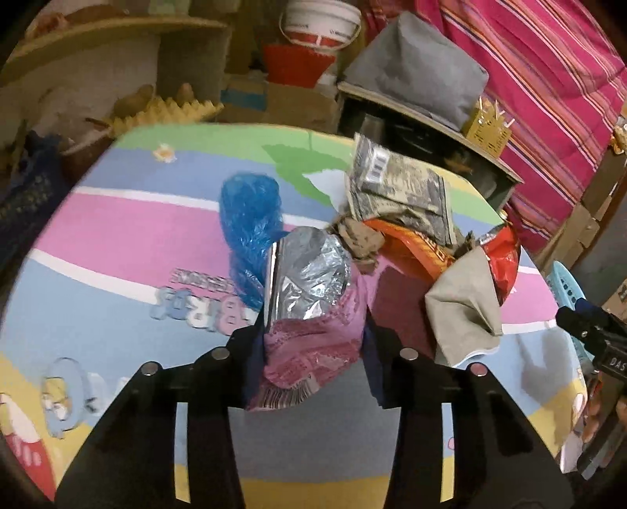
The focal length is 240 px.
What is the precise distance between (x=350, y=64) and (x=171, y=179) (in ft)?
3.054

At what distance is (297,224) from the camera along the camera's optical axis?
22.3 cm

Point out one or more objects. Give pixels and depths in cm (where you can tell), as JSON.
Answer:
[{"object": "orange packet", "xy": [415, 251], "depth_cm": 18.6}, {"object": "pink wrapper", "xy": [314, 345], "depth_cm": 9.7}, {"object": "grey printed packet", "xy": [404, 192], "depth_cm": 23.1}, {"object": "blue plastic bag", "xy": [251, 219]}]

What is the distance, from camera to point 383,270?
19.9 centimetres

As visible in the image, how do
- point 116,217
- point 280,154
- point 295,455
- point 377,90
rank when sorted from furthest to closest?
point 377,90, point 280,154, point 116,217, point 295,455

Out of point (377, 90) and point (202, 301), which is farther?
point (377, 90)

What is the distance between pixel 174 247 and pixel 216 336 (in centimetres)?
8.4

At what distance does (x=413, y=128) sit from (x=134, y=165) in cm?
91.3

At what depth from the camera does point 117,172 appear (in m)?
0.214

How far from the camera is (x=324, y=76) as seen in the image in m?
0.762

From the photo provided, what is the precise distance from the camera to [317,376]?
0.341ft

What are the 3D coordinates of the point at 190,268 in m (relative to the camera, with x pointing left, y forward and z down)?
(0.090, 0.162, 0.014)

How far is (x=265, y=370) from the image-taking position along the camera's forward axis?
98mm

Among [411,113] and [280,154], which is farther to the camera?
[411,113]

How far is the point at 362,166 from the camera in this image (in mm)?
228

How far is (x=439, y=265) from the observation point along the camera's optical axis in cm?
18.4

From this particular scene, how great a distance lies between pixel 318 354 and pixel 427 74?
2.977 ft

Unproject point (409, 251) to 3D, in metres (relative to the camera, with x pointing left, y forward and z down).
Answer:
(-0.091, 0.216, 0.003)
